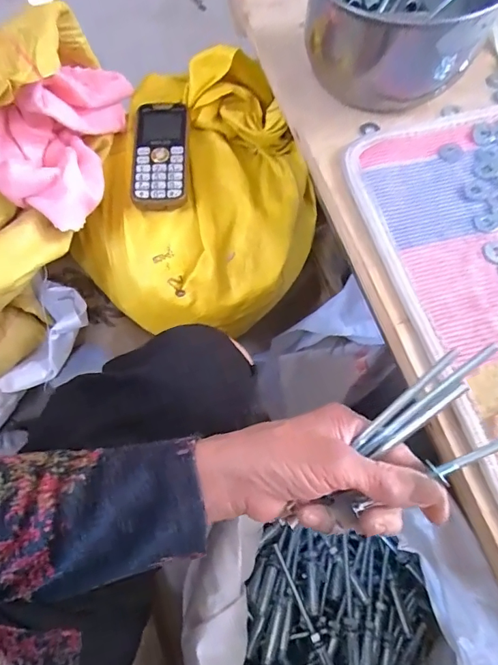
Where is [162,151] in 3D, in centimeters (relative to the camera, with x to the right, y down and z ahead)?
(-9.3, -19.0, 46.7)

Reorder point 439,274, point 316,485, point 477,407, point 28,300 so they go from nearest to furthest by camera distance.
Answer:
point 316,485
point 477,407
point 439,274
point 28,300

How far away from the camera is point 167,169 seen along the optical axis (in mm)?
461

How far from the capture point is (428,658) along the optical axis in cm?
47.5

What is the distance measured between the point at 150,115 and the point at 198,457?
1.251ft

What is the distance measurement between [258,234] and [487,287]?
0.21 metres

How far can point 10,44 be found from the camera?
0.38 meters

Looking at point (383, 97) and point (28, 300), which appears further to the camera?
point (28, 300)

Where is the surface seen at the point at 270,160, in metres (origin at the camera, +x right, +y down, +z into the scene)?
(0.022, -0.201, 0.532)

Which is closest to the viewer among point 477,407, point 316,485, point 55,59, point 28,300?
point 316,485

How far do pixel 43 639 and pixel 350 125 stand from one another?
1.639 ft

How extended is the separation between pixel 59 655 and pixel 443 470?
0.30 m

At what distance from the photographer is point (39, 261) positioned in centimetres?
41.7

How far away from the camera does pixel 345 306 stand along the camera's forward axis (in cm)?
54.8

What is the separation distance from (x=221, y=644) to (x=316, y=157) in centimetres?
42.7

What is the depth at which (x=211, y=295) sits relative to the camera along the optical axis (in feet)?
1.53

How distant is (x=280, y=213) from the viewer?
48.4 cm

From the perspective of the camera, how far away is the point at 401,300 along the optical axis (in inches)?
13.93

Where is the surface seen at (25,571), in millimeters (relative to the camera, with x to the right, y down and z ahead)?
(-148, 158, 273)

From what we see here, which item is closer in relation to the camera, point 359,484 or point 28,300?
point 359,484

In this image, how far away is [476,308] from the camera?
352mm

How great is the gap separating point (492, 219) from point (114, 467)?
353 mm
